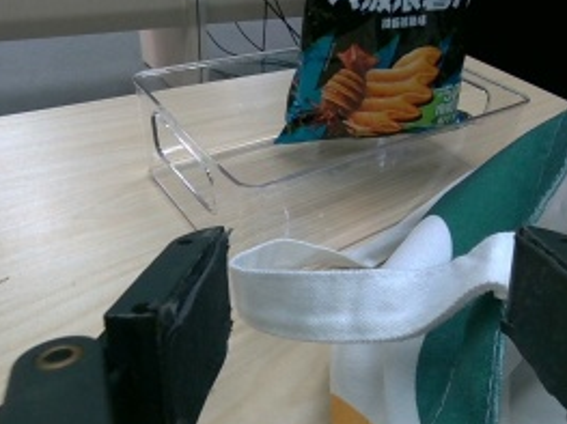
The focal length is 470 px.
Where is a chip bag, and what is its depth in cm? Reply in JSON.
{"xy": [376, 78], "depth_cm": 34.0}
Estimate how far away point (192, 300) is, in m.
0.08
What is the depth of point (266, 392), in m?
0.23
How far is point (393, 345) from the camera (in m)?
0.16
